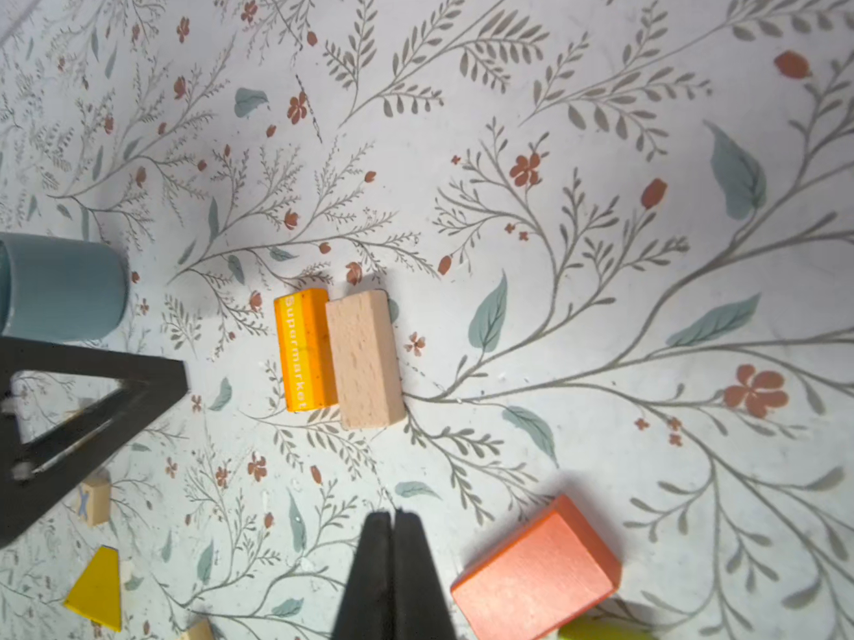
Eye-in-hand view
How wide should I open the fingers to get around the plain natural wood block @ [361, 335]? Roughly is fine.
roughly 3 centimetres

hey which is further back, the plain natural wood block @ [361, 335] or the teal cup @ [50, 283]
the teal cup

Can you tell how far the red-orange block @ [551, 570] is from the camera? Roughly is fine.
roughly 16 centimetres

